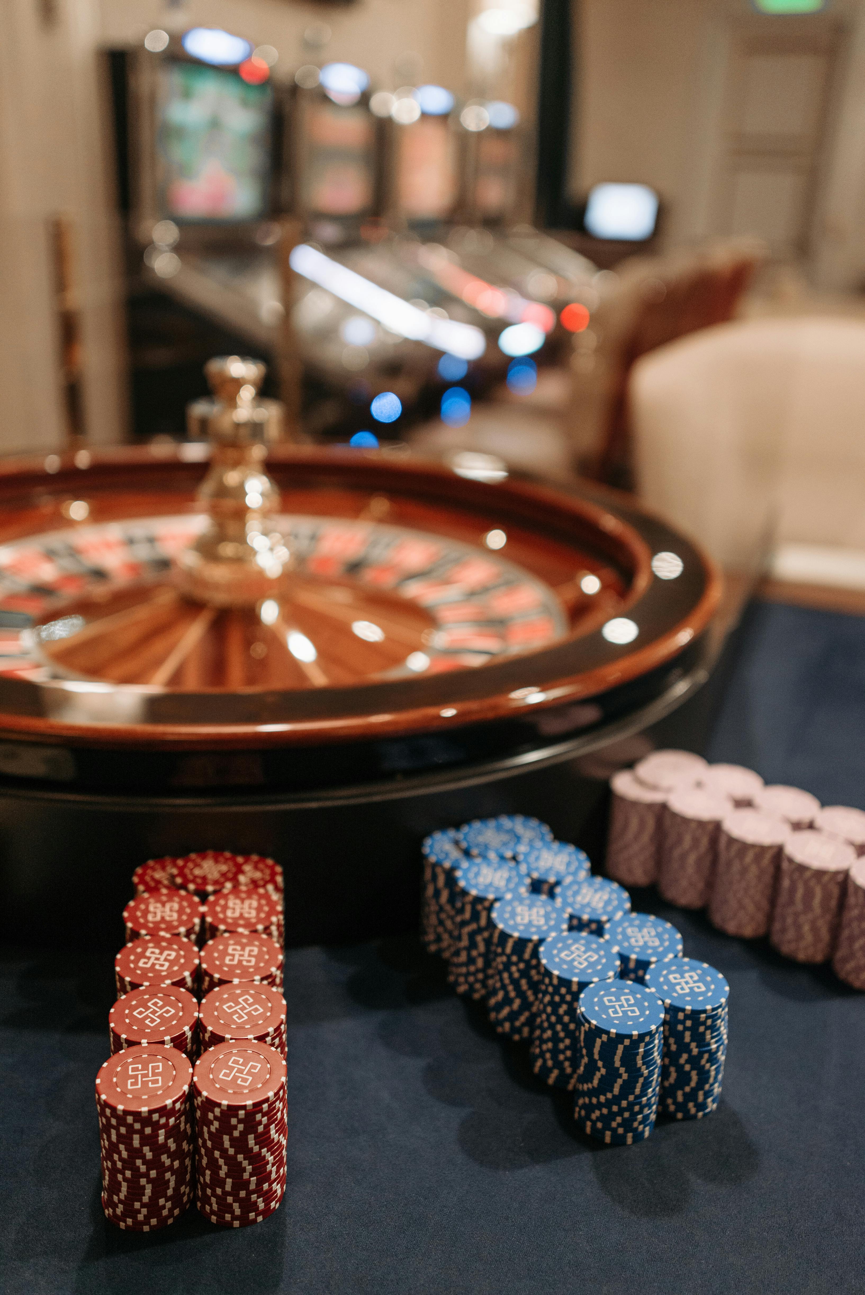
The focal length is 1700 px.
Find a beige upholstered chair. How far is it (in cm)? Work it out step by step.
Position in the image: (639, 332)
Edge pixels: (574, 456), (729, 239)
Span in pixels = √((729 - 574)² + (456 - 239)²) = 267 px
Real span ≈ 56.7 cm
Depth = focal length × real span / span in pixels = 1700 × 56.7 / 267 = 361.0 cm
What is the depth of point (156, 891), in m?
1.527
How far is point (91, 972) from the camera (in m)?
1.546
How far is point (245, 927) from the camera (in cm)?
150.4
